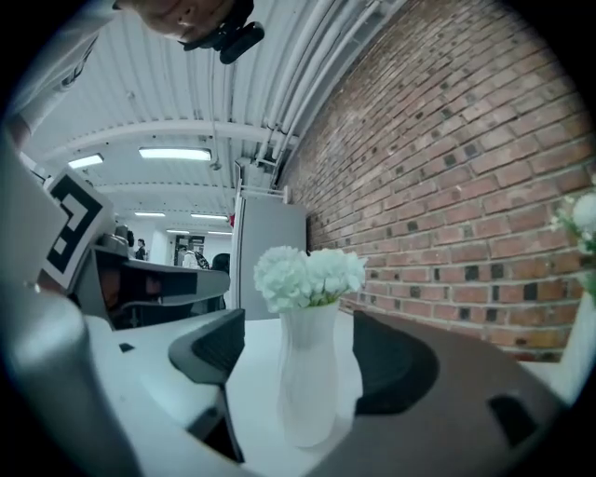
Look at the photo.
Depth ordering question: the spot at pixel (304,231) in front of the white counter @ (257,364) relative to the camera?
no
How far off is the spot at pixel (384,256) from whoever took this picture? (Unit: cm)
53.3
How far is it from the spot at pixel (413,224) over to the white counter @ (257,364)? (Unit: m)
0.658
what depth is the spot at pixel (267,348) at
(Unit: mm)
372
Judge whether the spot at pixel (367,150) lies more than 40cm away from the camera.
yes
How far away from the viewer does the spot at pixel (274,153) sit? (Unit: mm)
1765
